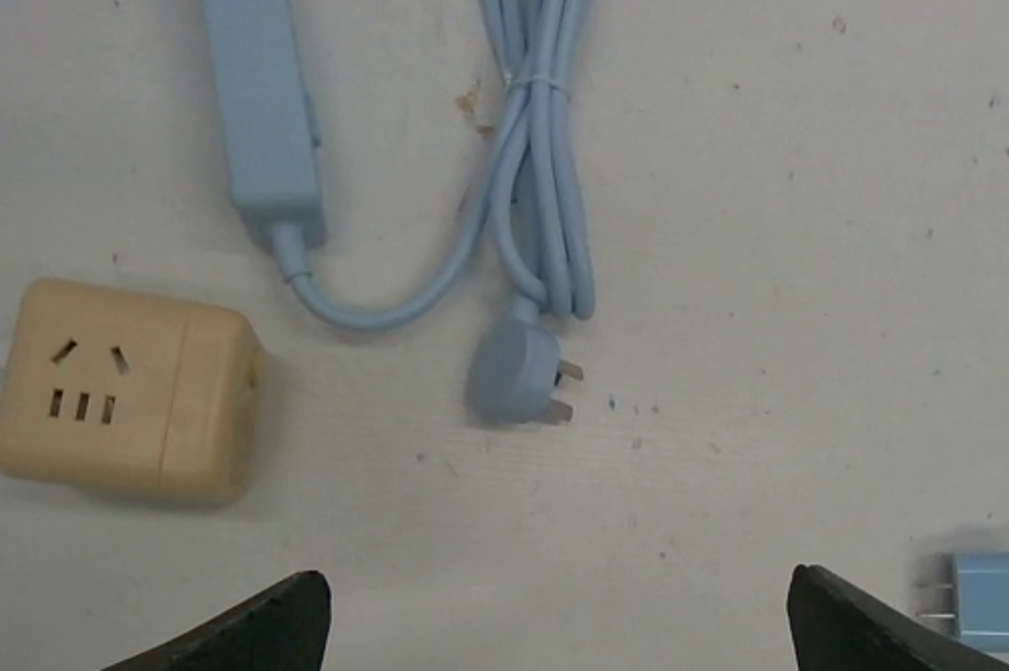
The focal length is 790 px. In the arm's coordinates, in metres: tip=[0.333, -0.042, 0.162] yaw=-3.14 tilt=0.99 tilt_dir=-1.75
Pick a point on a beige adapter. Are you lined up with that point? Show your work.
Beige adapter: pixel (129, 390)
Where the gripper would land, going straight down: (469, 560)
Error right in the picture ≈ -0.101 m
Error up in the picture ≈ 0.047 m
Picture right, in the arm's axes = (cos(yaw), sin(yaw)) = (cos(-3.14), sin(-3.14)) = (-1.000, -0.002)
Picture up, in the arm's axes = (-sin(yaw), cos(yaw)) = (0.002, -1.000)
Move = error right · picture right + error up · picture up = -0.101 · (-1.000, -0.002) + 0.047 · (0.002, -1.000) = (0.101, -0.047) m
Goal = tip + move = (0.333, -0.042) + (0.101, -0.047) = (0.434, -0.089) m
Distance to move = √(0.101² + (-0.047)²) = 0.111 m
Lined up (within 0.02 m)? 0.111 ≥ 0.02, so no
